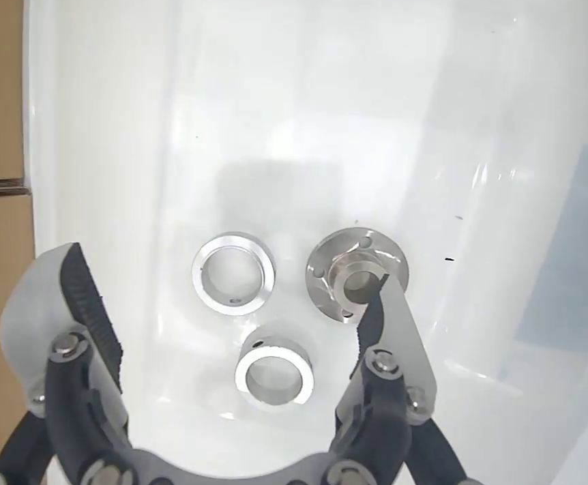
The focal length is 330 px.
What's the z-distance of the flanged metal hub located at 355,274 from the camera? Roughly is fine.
Roughly 179 mm.
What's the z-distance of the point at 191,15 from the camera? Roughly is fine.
Roughly 175 mm.
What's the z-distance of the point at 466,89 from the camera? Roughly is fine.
Roughly 187 mm.
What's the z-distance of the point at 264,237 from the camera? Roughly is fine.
Roughly 197 mm.
